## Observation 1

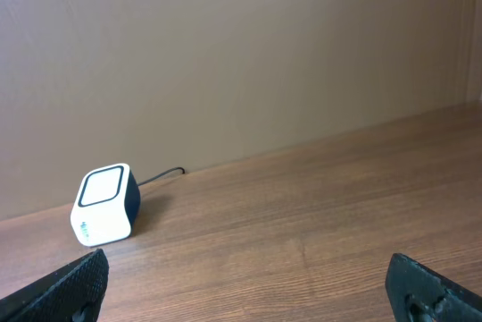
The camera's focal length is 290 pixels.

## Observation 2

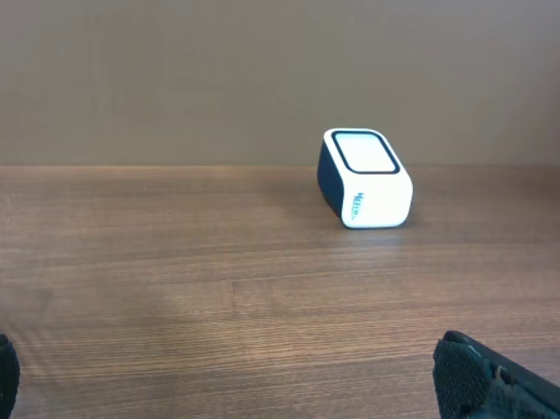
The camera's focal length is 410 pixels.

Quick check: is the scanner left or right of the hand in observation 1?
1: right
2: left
2: left

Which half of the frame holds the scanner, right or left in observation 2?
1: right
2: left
1: right

